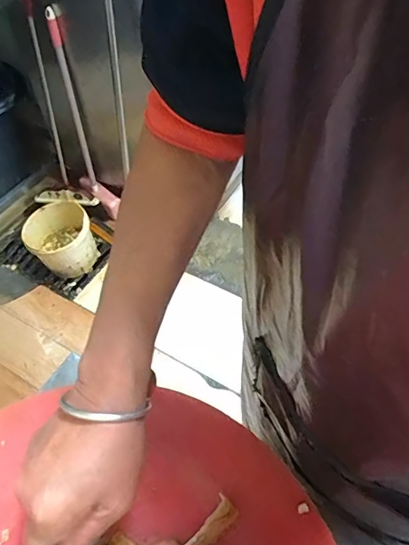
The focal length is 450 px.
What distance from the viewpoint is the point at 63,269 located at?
163.4 cm

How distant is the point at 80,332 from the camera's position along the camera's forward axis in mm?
1504

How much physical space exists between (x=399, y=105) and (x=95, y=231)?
1718 mm

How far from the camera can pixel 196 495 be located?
0.382m

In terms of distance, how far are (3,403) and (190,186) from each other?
1.276 metres

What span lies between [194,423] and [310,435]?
13.6 centimetres

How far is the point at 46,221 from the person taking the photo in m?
1.641

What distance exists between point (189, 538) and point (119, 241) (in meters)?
0.239

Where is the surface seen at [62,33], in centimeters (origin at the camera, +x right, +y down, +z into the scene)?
(-43.9, -73.8, 133.9)

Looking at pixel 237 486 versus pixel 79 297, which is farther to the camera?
pixel 79 297

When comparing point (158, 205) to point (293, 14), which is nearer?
point (293, 14)

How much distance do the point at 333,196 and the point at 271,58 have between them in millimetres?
70

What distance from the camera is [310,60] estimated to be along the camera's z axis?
0.175 metres

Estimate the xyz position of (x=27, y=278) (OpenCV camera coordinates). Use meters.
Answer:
(-0.680, 0.021, 1.712)

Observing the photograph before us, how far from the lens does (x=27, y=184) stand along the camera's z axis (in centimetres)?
175.6

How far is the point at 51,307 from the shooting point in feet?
5.201

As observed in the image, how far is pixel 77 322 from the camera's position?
1.526 m

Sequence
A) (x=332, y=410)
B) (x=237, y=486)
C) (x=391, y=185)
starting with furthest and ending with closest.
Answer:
(x=237, y=486)
(x=332, y=410)
(x=391, y=185)

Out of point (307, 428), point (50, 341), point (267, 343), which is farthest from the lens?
point (50, 341)

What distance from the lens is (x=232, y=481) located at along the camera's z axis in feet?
1.281

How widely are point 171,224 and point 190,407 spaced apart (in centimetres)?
18.9

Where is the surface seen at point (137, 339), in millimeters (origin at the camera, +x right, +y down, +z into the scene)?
(-47, 47, 314)
